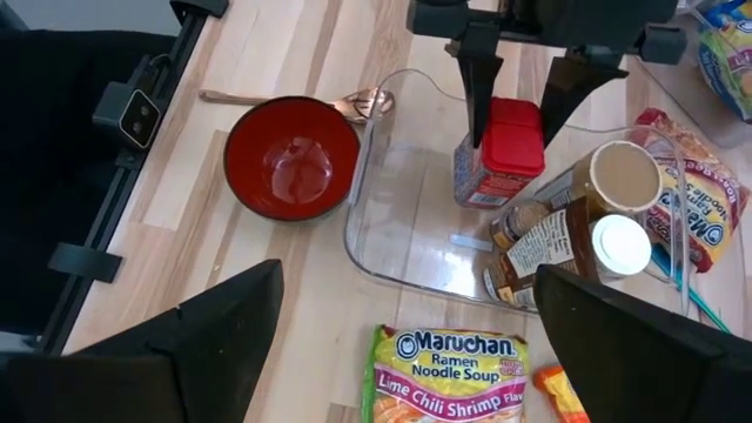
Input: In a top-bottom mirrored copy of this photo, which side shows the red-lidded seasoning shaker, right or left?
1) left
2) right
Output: 2
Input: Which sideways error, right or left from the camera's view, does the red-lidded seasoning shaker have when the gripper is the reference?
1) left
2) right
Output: 2
